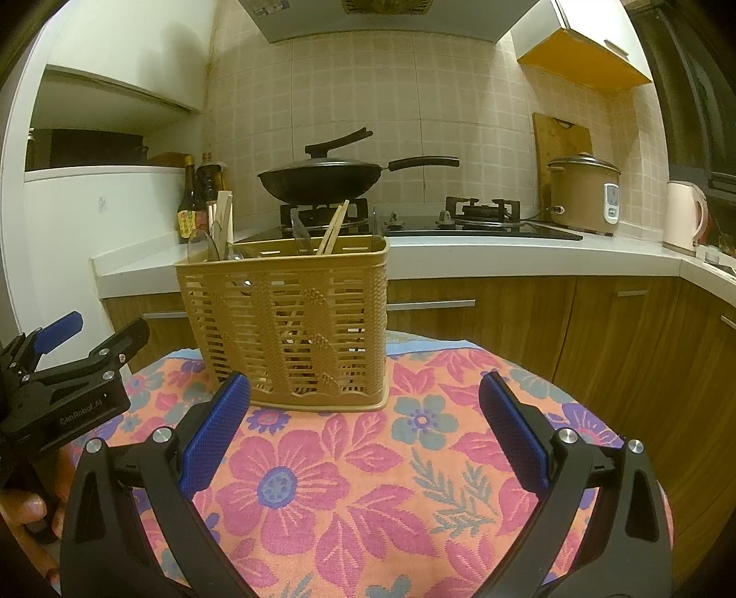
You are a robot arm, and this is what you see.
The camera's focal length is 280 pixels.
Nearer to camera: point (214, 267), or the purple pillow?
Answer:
purple pillow not visible
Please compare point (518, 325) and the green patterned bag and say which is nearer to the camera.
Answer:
green patterned bag not found
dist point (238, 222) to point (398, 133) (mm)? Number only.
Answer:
664
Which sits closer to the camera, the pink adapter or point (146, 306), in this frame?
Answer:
not in frame
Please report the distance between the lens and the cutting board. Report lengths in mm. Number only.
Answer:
796
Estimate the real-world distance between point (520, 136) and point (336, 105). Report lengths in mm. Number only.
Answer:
698
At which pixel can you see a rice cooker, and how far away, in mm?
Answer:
(582, 193), 620 mm
